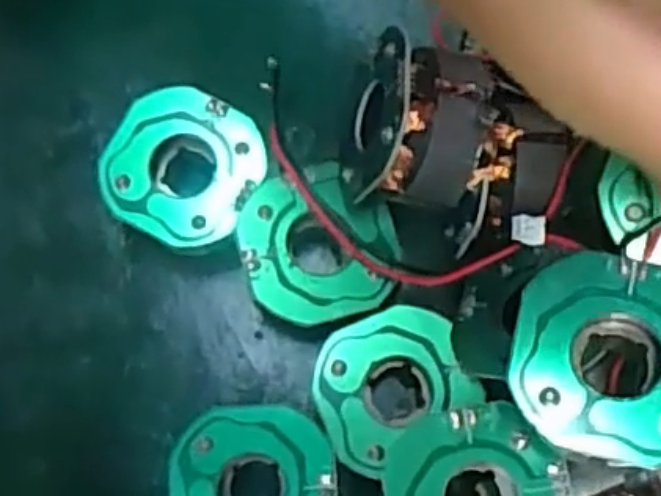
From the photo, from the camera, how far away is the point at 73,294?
19.3cm

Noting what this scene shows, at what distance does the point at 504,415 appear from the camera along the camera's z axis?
0.149 metres

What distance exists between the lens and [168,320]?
192 millimetres

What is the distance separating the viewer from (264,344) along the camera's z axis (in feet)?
0.628

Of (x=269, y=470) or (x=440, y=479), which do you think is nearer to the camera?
(x=440, y=479)

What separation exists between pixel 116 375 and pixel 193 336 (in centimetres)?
1.8

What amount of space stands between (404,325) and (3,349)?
3.34 inches

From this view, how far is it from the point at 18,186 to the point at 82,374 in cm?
4.4

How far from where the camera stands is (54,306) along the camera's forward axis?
0.631ft

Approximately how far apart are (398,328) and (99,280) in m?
0.067

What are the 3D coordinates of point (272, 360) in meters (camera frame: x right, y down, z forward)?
(-0.012, 0.024, 0.190)

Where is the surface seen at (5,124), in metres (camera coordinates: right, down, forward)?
(-0.072, -0.027, 0.201)

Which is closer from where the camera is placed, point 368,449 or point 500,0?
point 500,0

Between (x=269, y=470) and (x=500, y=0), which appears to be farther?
(x=269, y=470)

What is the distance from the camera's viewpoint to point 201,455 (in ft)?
0.543

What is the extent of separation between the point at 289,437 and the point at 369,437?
0.015m

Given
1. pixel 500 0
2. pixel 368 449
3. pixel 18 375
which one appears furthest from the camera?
pixel 18 375

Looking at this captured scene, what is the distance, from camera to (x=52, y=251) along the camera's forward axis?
0.195 metres

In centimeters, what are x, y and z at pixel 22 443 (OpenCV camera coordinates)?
(-6.3, 4.0, 18.6)

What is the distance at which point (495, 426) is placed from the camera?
14.8cm

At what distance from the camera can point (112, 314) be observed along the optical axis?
0.192 m

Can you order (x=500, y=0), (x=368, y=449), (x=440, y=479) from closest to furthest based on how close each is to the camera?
1. (x=500, y=0)
2. (x=440, y=479)
3. (x=368, y=449)
